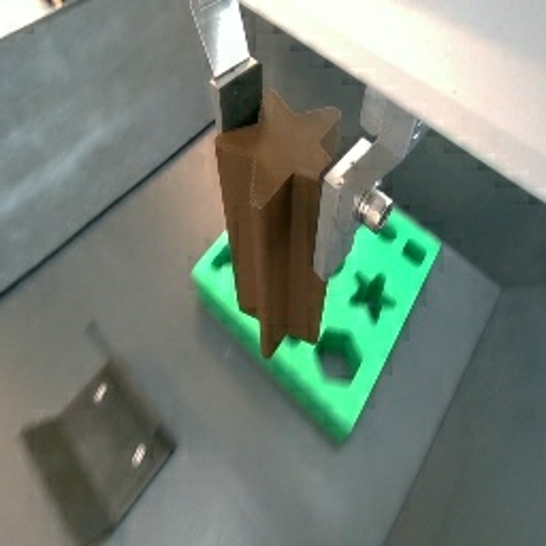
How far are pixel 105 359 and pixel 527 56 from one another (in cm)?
44.7

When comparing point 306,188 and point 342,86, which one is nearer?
point 306,188

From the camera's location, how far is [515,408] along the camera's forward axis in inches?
13.44

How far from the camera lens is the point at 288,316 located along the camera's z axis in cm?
18.4

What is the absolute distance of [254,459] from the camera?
14.53 inches

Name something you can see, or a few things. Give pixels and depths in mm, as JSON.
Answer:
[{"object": "green board", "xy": [348, 402], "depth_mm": 347}]

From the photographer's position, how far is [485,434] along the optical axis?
1.125 feet

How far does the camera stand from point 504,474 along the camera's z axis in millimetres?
307

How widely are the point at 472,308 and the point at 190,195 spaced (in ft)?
1.415

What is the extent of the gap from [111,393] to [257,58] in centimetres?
48.2

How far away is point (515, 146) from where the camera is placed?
2.66 inches

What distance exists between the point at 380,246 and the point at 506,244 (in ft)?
0.559

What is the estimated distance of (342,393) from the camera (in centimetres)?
35.0

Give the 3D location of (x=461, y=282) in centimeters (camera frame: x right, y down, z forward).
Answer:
(27.8, 1.0, 47.1)

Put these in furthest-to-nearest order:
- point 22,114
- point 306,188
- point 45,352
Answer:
1. point 22,114
2. point 45,352
3. point 306,188

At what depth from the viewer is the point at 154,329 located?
433mm

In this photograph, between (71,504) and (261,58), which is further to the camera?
(261,58)

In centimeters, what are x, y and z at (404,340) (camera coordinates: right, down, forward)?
(17.9, 6.6, 43.2)
